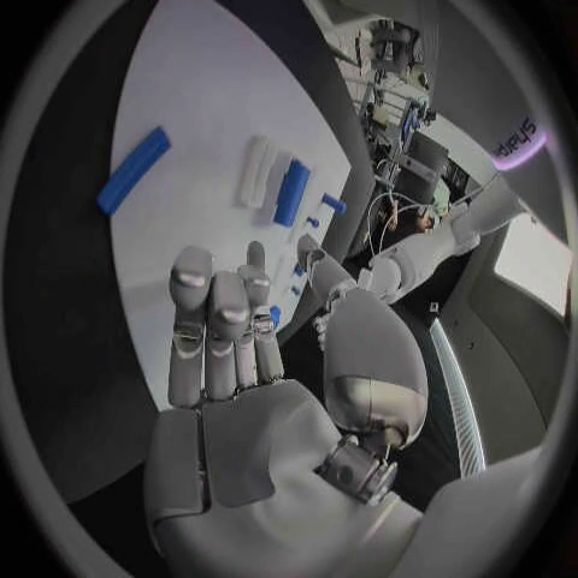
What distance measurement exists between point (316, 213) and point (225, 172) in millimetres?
197

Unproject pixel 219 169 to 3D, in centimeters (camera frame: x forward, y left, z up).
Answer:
(11.6, 5.5, 8.0)

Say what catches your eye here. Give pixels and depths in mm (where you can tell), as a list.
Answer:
- blue slanted bar (134, 169)
- blue cylinder (289, 192): 170 mm

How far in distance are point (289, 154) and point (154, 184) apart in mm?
144

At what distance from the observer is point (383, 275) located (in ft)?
1.168

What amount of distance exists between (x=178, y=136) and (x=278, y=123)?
0.327 ft

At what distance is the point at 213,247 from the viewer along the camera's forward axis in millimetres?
150

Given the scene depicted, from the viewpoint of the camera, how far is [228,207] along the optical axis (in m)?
0.143

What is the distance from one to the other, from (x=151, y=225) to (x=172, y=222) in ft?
0.059

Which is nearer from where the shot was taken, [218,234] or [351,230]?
[218,234]

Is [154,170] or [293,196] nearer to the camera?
[154,170]

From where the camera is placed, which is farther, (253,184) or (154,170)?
(253,184)

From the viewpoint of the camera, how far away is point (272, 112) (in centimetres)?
12.1

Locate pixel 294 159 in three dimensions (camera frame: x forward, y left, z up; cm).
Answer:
(17.6, -1.2, 12.7)

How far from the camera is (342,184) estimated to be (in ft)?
1.046

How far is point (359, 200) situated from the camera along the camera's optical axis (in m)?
0.490

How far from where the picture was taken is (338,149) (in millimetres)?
242

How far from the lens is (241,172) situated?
134 mm
